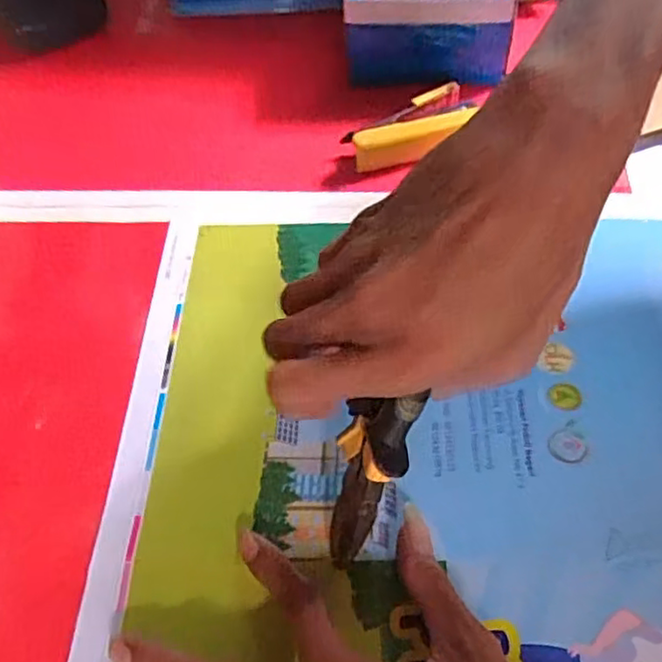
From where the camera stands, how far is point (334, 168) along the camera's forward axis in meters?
0.454

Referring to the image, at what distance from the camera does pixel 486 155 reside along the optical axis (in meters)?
0.226

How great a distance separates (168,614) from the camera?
273 millimetres

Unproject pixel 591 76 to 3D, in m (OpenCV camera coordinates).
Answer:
(0.092, -0.087, 0.235)

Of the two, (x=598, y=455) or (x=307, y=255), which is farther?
(x=307, y=255)

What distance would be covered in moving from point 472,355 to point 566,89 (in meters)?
0.096

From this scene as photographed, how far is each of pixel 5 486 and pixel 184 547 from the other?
0.097 meters

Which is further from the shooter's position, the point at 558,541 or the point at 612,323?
the point at 612,323

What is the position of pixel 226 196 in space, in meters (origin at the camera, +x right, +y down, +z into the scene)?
(-0.065, -0.083, 0.439)

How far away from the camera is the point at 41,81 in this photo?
0.546 m

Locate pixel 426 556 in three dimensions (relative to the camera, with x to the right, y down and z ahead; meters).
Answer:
(0.041, 0.097, 0.265)

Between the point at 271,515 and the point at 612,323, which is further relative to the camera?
the point at 612,323

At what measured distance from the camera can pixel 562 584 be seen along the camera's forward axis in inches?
10.41

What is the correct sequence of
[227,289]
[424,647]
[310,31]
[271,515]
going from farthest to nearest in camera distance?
[310,31] > [227,289] > [271,515] > [424,647]

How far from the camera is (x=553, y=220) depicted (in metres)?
0.222

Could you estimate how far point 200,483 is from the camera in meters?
0.315

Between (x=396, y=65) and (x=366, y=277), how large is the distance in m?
0.314

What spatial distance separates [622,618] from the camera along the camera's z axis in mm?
253

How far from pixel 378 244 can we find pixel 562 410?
150 mm

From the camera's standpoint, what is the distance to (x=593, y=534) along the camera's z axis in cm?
27.7

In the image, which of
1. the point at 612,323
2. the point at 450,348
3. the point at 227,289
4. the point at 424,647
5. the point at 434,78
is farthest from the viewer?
the point at 434,78

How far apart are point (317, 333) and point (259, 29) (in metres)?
0.419

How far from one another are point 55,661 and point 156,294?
0.200m
